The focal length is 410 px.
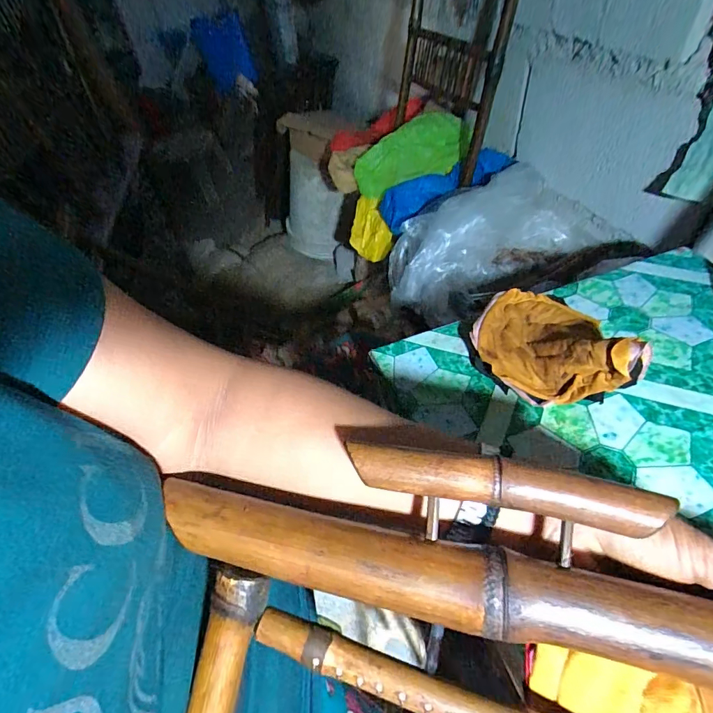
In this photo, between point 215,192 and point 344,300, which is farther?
point 215,192

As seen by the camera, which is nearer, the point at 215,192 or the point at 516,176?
the point at 516,176

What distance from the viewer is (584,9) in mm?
571

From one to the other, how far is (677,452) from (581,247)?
0.472 meters

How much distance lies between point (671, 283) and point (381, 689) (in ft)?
1.583

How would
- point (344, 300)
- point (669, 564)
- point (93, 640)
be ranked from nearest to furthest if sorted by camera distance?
point (93, 640) → point (669, 564) → point (344, 300)

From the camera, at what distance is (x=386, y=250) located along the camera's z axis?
2.716 feet

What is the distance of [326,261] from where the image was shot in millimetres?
1379

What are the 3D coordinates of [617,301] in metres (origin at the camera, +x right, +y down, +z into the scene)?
(0.285, -0.061, 0.443)

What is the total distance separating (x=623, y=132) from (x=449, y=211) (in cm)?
27.1

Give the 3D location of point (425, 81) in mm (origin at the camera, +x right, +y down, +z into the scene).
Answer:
(146, -583, 861)

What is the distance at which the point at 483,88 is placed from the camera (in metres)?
0.733

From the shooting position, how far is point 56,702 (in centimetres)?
14.3

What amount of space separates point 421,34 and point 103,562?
38.50 inches

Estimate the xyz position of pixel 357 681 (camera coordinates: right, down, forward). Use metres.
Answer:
(0.001, 0.162, 0.203)

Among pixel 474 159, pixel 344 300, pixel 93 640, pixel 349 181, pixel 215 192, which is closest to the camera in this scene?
pixel 93 640

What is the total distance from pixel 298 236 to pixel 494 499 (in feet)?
4.450

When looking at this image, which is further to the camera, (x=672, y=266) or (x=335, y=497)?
(x=672, y=266)

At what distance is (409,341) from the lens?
0.433 meters

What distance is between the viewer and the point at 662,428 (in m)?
0.346

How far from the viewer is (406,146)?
843 mm

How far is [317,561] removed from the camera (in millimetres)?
205

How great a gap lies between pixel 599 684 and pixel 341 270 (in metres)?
1.196
